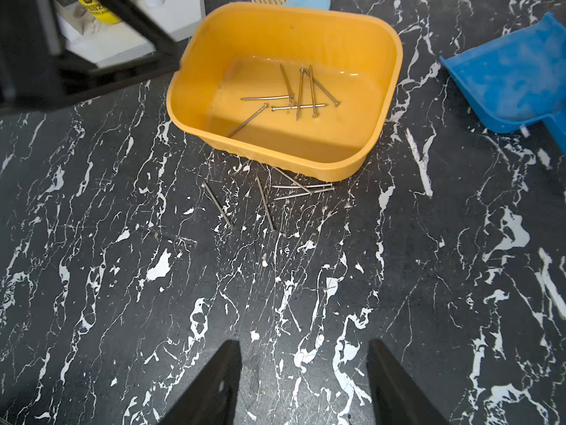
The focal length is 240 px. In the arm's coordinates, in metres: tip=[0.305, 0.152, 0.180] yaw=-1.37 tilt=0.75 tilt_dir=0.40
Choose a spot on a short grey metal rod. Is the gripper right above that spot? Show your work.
Short grey metal rod: pixel (210, 194)
Spot straight below the gripper: (333, 311)
Error right in the image ≈ -0.156 m
Error up in the image ≈ 0.131 m
Image right, in the arm's axes = (cos(yaw), sin(yaw)) = (cos(-1.37), sin(-1.37)) = (0.199, -0.980)
Image up, in the arm's axes = (-sin(yaw), cos(yaw)) = (0.980, 0.199)
Move = error right * image right + error up * image up = -0.156 * (0.199, -0.980) + 0.131 * (0.980, 0.199) = (0.097, 0.179) m
New position = tip + move = (0.305, 0.152) + (0.097, 0.179) = (0.402, 0.331) m
Distance to move = sqrt(0.097^2 + 0.179^2) = 0.204 m
Lined up (within 0.02 m)? 0.204 >= 0.02, so no
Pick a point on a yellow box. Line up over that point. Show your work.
Yellow box: pixel (250, 37)
Spot straight below the gripper: (333, 311)
Error right in the image ≈ -0.100 m
Error up in the image ≈ 0.321 m
Image right, in the arm's axes = (cos(yaw), sin(yaw)) = (cos(-1.37), sin(-1.37)) = (0.199, -0.980)
Image up, in the arm's axes = (-sin(yaw), cos(yaw)) = (0.980, 0.199)
Move = error right * image right + error up * image up = -0.100 * (0.199, -0.980) + 0.321 * (0.980, 0.199) = (0.295, 0.162) m
New position = tip + move = (0.305, 0.152) + (0.295, 0.162) = (0.600, 0.314) m
Distance to move = sqrt(0.295^2 + 0.162^2) = 0.337 m
Lined up before moving (within 0.02 m)? 0.337 >= 0.02, so no
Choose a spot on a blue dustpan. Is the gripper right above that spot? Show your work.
Blue dustpan: pixel (524, 78)
Spot straight below the gripper: (333, 311)
Error right in the image ≈ 0.215 m
Error up in the image ≈ 0.231 m
Image right, in the arm's axes = (cos(yaw), sin(yaw)) = (cos(-1.37), sin(-1.37)) = (0.199, -0.980)
Image up, in the arm's axes = (-sin(yaw), cos(yaw)) = (0.980, 0.199)
Move = error right * image right + error up * image up = 0.215 * (0.199, -0.980) + 0.231 * (0.980, 0.199) = (0.269, -0.165) m
New position = tip + move = (0.305, 0.152) + (0.269, -0.165) = (0.574, -0.013) m
Distance to move = sqrt(0.269^2 + (-0.165)^2) = 0.316 m
Lined up (within 0.02 m)? 0.316 >= 0.02, so no
